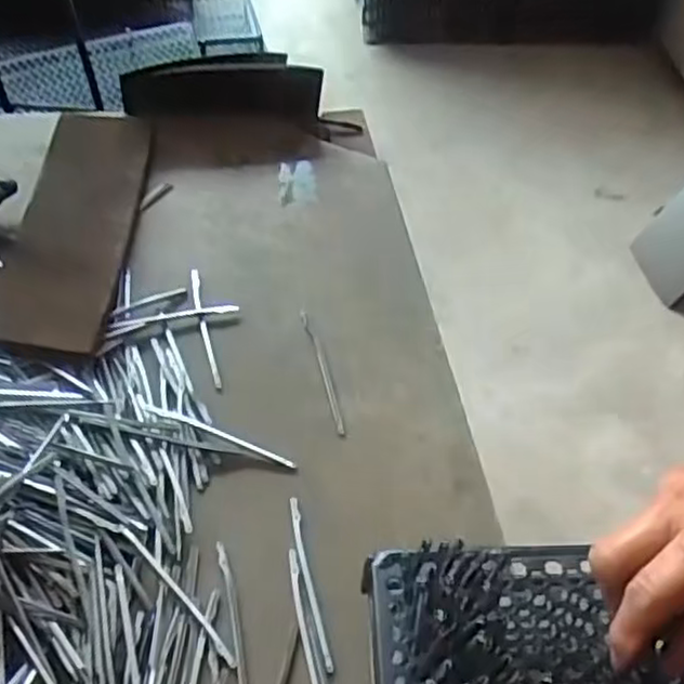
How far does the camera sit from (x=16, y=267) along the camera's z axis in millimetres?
560

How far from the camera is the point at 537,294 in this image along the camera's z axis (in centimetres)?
125.6

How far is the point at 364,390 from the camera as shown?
0.528 m

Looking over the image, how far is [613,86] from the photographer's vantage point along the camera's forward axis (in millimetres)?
1711

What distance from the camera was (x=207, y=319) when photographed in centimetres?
55.8

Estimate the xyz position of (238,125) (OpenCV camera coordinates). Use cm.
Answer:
(-9.0, -18.9, 67.9)

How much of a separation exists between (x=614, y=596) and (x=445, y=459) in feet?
0.546

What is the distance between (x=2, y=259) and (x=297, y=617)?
342 mm

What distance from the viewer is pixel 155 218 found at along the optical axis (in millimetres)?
610

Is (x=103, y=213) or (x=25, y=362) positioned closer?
(x=25, y=362)

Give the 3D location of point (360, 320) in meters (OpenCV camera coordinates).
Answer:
(0.014, -0.015, 0.558)

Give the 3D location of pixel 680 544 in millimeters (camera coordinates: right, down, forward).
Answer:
(144, 86, 330)

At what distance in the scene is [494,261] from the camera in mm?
1289

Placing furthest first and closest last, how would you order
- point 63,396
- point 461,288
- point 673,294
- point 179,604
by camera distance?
point 673,294 → point 461,288 → point 63,396 → point 179,604

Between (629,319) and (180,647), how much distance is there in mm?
1008

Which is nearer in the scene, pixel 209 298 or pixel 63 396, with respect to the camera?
pixel 63 396

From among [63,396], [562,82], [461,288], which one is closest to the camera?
[63,396]

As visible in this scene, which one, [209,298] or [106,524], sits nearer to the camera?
[106,524]

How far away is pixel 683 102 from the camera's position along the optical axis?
1749 mm

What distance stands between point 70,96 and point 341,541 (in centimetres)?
89.6

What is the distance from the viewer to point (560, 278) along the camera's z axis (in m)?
1.276

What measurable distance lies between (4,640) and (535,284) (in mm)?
1019

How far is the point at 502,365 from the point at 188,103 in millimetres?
673
